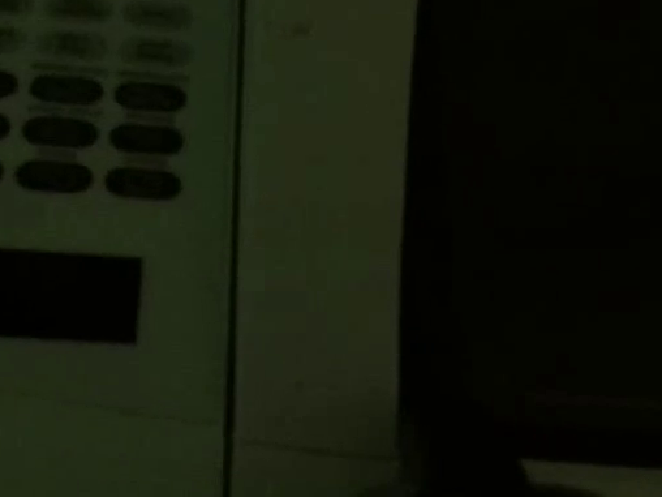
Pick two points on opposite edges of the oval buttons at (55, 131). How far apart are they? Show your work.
Physical span ≈ 1.5 cm
Edges: (25, 131), (97, 131)
Span in pixels = 97 - 25 = 72 px
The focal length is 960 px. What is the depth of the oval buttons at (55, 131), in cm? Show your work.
Depth = focal length × physical span / span in pixels = 960 × 1.5 / 72 = 20.0 cm
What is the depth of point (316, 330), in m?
0.186
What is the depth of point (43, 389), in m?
0.174
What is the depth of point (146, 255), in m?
0.190
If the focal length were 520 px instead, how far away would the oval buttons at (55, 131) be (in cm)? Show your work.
Depth = focal length × physical span / span in pixels = 520 × 1.5 / 72 = 10.8 cm
